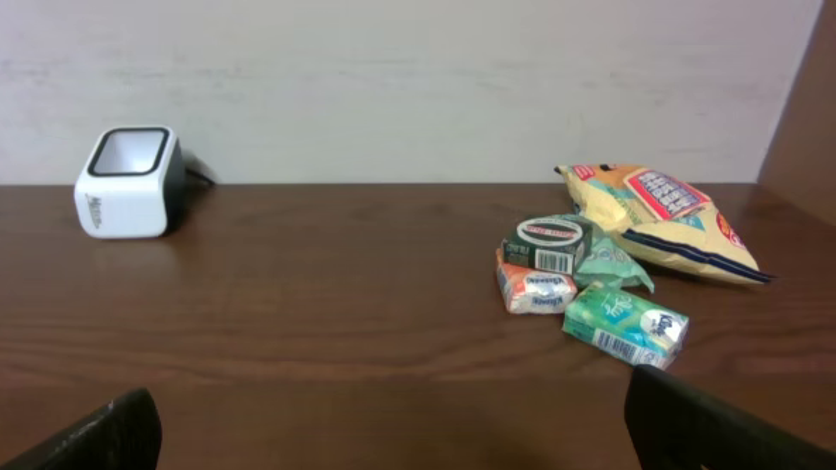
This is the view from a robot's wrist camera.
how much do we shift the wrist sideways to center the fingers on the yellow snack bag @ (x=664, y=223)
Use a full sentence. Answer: Lining my fingers up with the yellow snack bag @ (x=664, y=223) takes a sideways move of 24 cm right.
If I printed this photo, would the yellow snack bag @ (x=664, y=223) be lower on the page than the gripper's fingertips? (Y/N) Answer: N.
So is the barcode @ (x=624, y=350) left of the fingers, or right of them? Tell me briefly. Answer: Measured against the claw, the barcode @ (x=624, y=350) lies right.
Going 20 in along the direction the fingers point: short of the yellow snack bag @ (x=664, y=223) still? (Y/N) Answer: N
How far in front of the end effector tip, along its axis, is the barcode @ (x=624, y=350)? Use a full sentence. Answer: The approach-axis offset between the TCP and the barcode @ (x=624, y=350) is 20 cm.
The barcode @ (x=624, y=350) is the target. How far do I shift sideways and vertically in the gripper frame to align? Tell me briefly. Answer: The gripper should go 18 cm right and 13 cm down.
